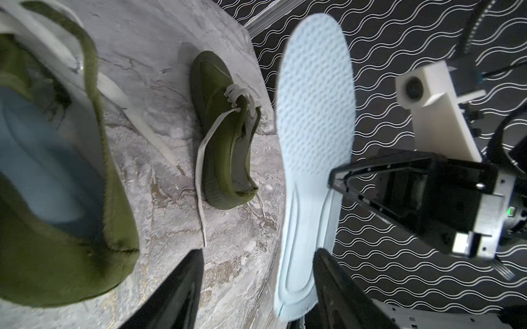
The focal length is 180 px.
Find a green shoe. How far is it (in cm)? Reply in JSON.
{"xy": [229, 124], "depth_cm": 27.0}
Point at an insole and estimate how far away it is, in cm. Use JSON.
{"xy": [59, 186], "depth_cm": 13.7}
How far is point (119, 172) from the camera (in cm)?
18.9
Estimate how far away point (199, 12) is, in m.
0.40
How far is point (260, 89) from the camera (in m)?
0.59
